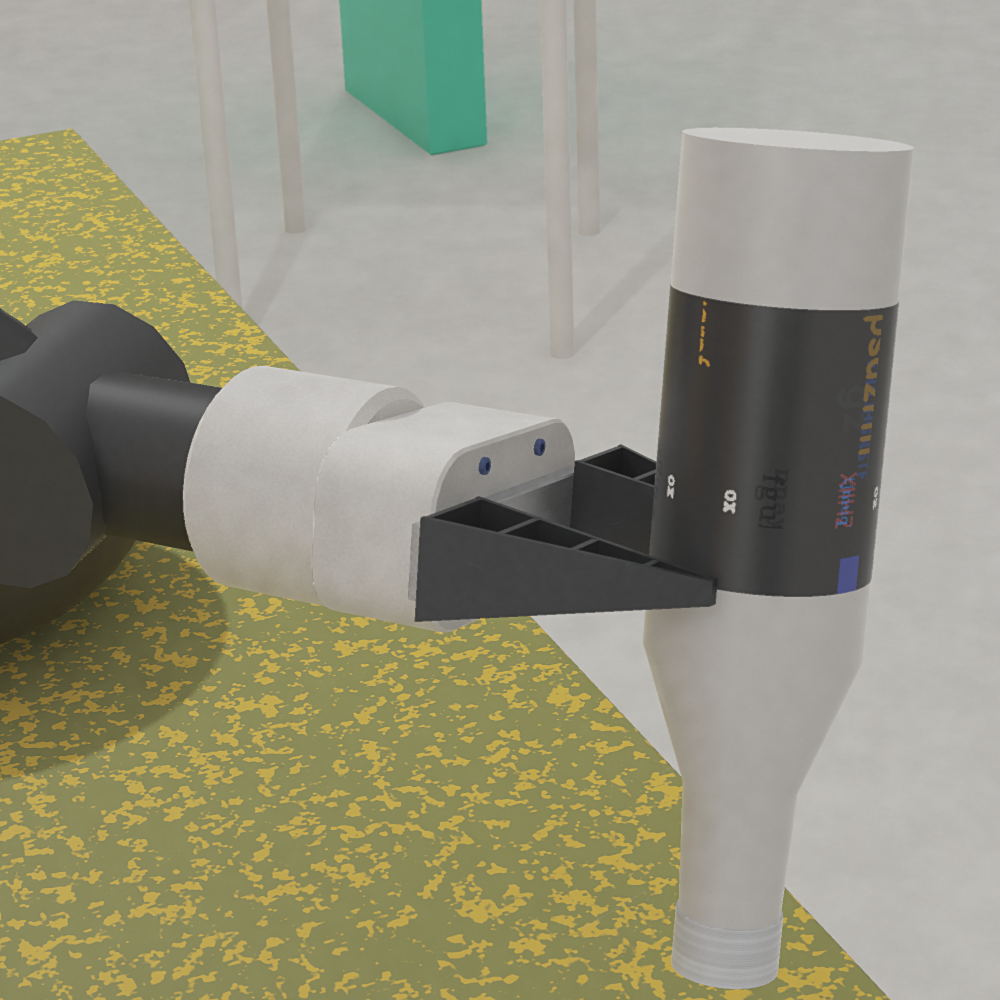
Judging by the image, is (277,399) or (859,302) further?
(277,399)

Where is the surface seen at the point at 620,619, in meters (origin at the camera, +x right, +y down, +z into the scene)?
(0.111, 0.110, 2.258)

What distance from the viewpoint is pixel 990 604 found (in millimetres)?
2259

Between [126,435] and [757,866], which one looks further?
[126,435]

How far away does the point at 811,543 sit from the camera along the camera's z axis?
2.079 ft

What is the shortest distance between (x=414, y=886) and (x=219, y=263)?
2.006 m

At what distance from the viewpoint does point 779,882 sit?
0.676 metres

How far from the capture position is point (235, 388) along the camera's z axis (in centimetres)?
71.4

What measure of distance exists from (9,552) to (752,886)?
24.8 cm

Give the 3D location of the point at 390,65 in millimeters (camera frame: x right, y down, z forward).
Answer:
(-154, -613, 3467)

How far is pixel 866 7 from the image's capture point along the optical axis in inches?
156.19

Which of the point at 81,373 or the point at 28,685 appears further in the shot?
the point at 28,685

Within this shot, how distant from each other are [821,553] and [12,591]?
15.38 inches

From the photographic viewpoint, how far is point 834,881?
1.892m

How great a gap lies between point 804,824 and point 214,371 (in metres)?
0.900

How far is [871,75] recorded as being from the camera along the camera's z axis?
365.4 cm

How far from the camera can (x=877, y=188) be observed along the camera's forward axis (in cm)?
61.8

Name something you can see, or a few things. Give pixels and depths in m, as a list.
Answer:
- bottle (767, 499): 0.630 m
